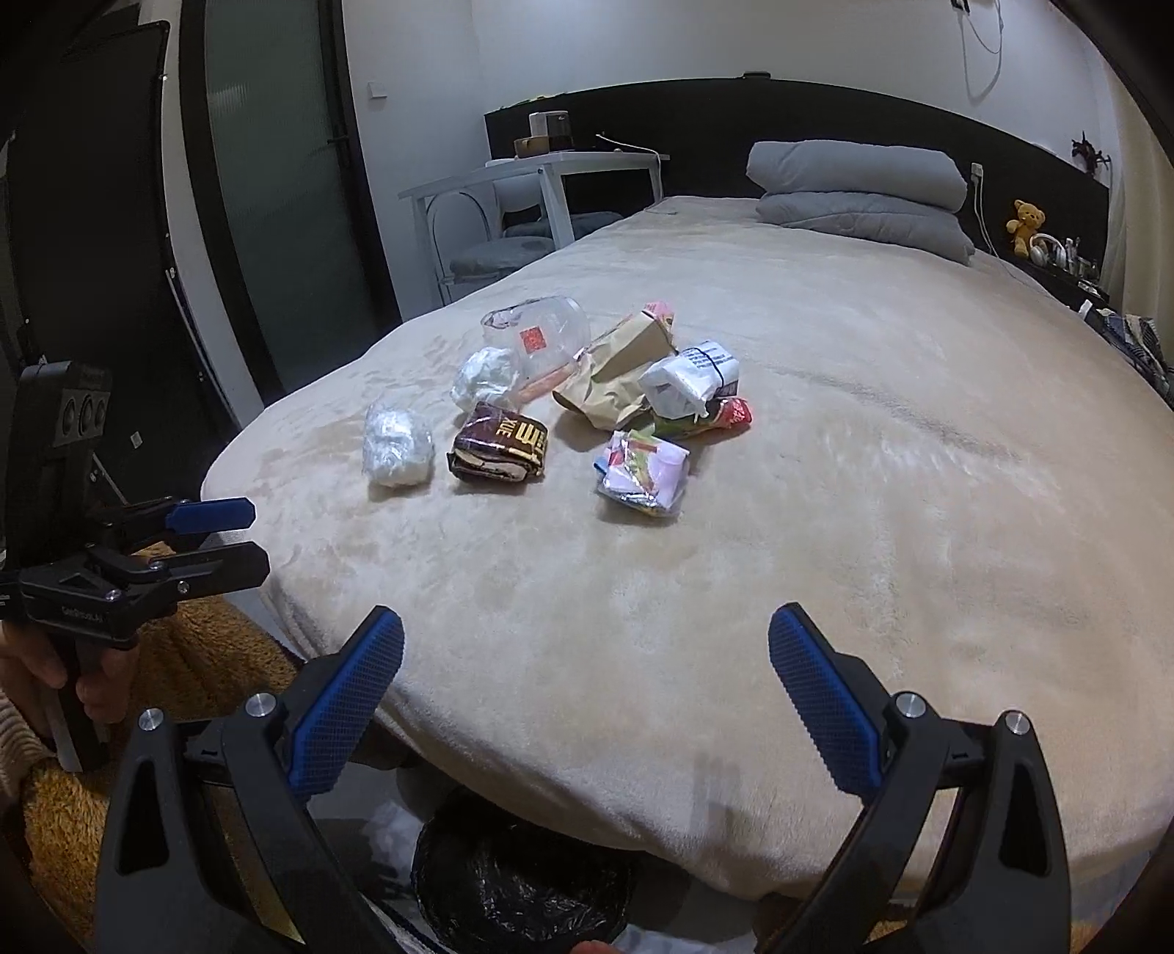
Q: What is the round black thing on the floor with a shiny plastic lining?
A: A trash bin
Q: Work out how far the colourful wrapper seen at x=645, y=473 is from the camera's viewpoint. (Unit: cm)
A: About 24.7 cm.
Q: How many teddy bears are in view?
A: One
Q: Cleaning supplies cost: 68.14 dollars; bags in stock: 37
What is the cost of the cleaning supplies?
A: 68.14 dollars
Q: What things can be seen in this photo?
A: A bed with crumpled wrappers and packaging on it, folded grey bedding, a white table, a chair, a teddy bear, headphones, a trash bin and grippers.
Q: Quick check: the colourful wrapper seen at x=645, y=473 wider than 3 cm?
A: Yep.
